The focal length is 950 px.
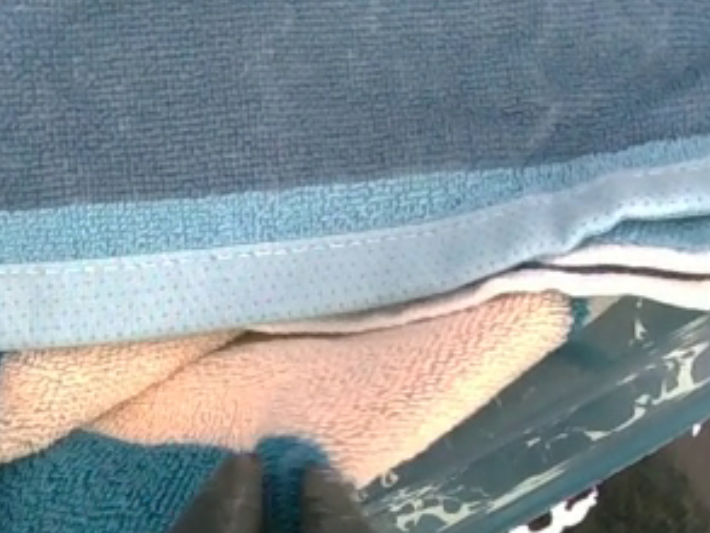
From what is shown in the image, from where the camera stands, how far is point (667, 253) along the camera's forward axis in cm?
16.8

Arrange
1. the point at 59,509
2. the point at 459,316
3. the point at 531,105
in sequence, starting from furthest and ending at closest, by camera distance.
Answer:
1. the point at 531,105
2. the point at 459,316
3. the point at 59,509

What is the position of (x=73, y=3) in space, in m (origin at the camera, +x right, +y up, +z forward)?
(-0.053, 0.049, 0.179)

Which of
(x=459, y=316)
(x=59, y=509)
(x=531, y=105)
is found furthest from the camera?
(x=531, y=105)

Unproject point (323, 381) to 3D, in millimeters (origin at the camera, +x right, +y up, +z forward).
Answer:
(-5, -20, 161)

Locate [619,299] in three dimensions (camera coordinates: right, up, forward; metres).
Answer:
(0.050, -0.006, 0.182)

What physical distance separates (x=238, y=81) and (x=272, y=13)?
15mm

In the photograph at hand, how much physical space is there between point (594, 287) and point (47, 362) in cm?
9.7

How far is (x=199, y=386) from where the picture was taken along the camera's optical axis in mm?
167

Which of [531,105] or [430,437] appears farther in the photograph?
[531,105]

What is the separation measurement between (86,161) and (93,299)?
0.027m

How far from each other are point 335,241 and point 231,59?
0.041m

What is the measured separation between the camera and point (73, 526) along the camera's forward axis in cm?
14.6

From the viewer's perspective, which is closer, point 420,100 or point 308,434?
point 308,434

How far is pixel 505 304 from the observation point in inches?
6.73

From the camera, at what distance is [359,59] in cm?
18.6

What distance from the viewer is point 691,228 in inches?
6.77

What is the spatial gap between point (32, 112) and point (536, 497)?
0.117 meters

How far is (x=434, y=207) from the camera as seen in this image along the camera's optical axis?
0.593 feet

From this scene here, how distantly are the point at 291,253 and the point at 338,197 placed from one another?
15 millimetres

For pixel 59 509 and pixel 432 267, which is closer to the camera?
pixel 59 509

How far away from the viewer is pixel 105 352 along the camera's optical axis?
6.46 inches

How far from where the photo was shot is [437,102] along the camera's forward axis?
18.7 cm
